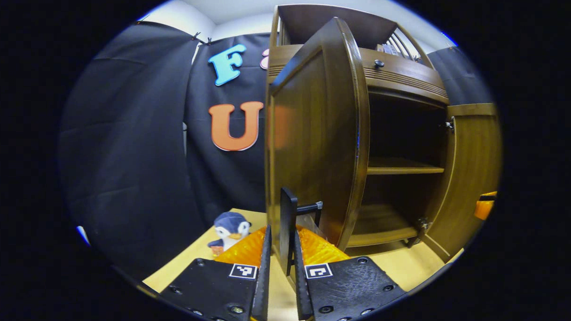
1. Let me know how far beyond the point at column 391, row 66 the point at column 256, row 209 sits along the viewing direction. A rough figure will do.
That's about 603 mm.
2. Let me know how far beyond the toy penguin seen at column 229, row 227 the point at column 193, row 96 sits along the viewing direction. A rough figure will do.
That's about 343 mm.
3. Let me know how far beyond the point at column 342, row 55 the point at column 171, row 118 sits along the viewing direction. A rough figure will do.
That's about 471 mm.
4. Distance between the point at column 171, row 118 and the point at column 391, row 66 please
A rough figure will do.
Around 913 mm, point to point.
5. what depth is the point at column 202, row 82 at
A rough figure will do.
About 685 mm from the camera.
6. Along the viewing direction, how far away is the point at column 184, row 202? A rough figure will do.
I'd estimate 651 mm.
